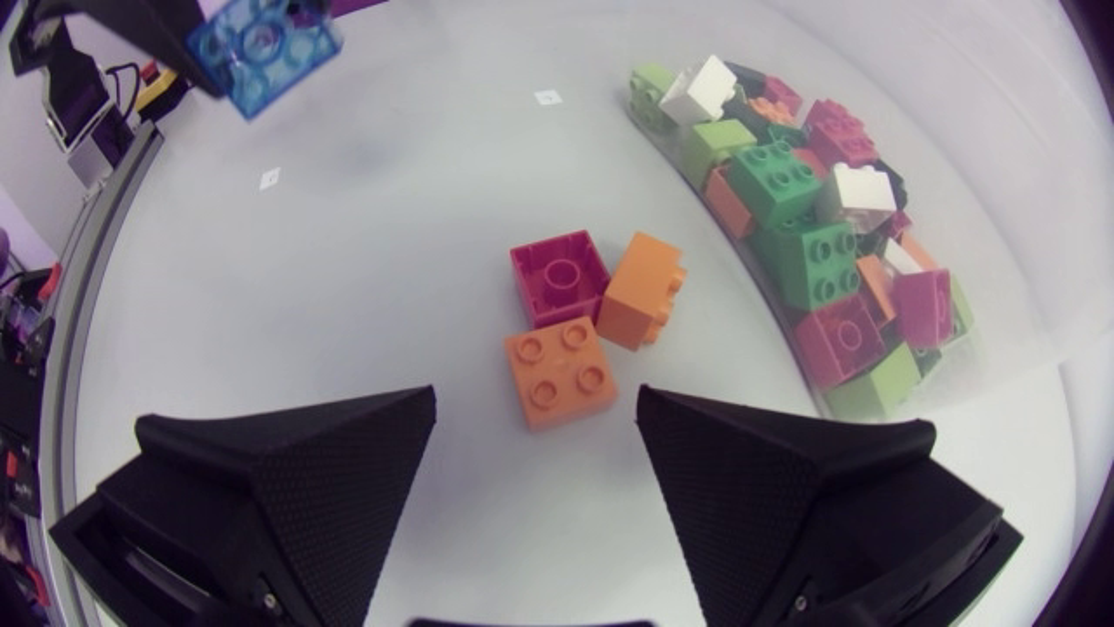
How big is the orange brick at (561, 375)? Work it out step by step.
Actual span: about 3.2 cm
Edge pixels: (547, 328), (575, 418)
Span in pixels = sqrt((575 - 547)^2 + (418 - 328)^2) = 94 px
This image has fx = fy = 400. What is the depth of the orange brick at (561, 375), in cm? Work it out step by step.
Depth = focal length * actual span / span in pixels = 400 * 3.2 / 94 = 13.6 cm
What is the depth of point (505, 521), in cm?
12.2
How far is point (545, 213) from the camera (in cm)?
19.0
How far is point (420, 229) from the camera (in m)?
0.19
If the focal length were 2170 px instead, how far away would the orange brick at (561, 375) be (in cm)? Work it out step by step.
Depth = focal length * actual span / span in pixels = 2170 * 3.2 / 94 = 73.9 cm
